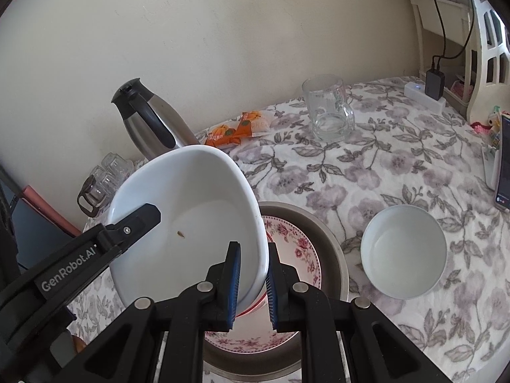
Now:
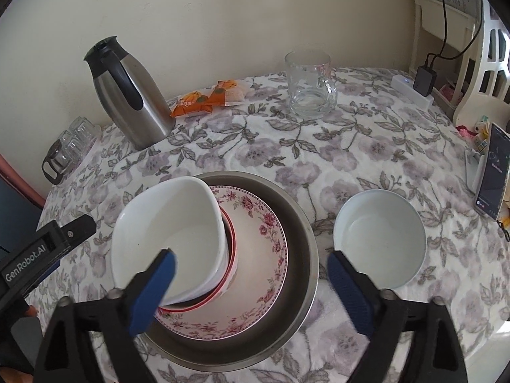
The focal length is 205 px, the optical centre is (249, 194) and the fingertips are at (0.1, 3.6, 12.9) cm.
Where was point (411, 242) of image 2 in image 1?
[431, 250]
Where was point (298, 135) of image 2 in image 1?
[323, 159]
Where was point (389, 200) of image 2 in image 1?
[410, 213]
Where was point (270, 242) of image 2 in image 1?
[305, 263]
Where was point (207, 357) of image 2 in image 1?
[250, 368]
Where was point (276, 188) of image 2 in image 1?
[307, 214]
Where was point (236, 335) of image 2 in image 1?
[276, 347]
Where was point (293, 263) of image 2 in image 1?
[326, 281]
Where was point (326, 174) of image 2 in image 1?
[352, 195]
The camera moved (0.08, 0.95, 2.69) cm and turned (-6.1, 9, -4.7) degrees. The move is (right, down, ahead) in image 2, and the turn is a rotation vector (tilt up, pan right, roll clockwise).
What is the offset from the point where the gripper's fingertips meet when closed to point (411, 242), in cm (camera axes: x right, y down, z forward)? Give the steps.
In image 1: (431, 250)
Lens distortion: too large to triangulate
Depth by eye ≈ 17.4 cm
Right of the camera ≈ 18.4 cm
Down from the camera ≈ 5.5 cm
Offset = (right, down, depth) − fingertips = (18.4, 5.5, 17.4) − (0.1, 3.6, 12.9) = (18.3, 1.9, 4.5) cm
Would closing now pinch that exact spot? no
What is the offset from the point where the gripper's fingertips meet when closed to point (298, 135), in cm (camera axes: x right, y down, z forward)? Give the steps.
In image 1: (323, 159)
Lens distortion: small
Without the rotation = (323, 159) rotated by (6.1, -9, 4.7) degrees = (293, 143)
Shift in y = 143 − 135 = 8 px, too small to triangulate
Depth by eye ≈ 33.6 cm
Right of the camera ≈ 8.4 cm
Down from the camera ≈ -10.1 cm
Offset = (right, down, depth) − fingertips = (8.4, -10.1, 33.6) − (0.1, 3.6, 12.9) = (8.3, -13.7, 20.7) cm
Would closing now pinch that exact spot? no
